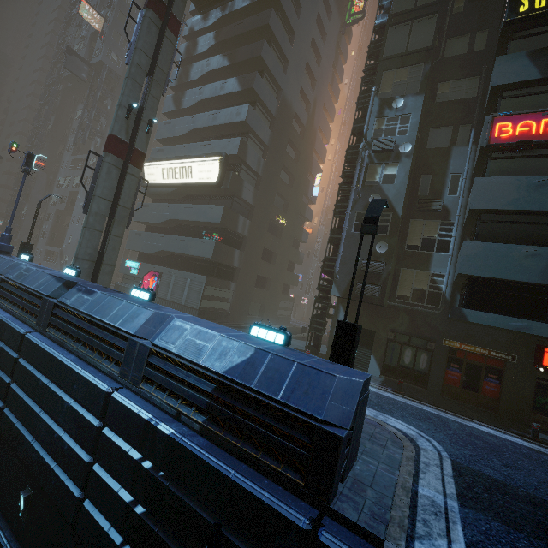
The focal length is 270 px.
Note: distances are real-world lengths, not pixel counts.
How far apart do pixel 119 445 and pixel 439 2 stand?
26.2 m

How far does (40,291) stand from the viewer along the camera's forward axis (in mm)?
11562

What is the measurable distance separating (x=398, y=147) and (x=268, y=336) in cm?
1436

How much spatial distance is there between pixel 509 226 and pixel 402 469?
11.2 metres

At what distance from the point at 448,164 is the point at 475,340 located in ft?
32.4

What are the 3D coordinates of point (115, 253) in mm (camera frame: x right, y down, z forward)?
(-9574, -1213, 16516)

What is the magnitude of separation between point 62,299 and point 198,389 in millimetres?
7619

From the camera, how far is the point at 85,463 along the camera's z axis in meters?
7.38

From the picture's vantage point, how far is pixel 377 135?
1683 centimetres

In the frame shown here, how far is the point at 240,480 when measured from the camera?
16.9ft

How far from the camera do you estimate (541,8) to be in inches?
480

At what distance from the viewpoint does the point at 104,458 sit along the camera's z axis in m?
7.05

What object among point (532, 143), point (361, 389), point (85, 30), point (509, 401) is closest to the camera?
point (361, 389)

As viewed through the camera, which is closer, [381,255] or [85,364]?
[85,364]

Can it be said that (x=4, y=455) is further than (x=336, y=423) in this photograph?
Yes

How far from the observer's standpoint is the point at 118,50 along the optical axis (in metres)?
40.1

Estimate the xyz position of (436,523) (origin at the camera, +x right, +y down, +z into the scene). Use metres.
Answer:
(2.89, 4.44, 4.88)

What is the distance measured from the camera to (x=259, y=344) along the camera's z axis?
6988 mm

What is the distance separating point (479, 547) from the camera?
4.55 metres

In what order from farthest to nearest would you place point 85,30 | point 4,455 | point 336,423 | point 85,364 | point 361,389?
point 85,30 → point 4,455 → point 85,364 → point 361,389 → point 336,423

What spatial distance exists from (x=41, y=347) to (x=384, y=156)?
18735mm

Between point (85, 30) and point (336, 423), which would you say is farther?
point (85, 30)

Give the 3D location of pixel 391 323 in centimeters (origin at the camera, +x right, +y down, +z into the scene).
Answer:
(681, 285, 1586)
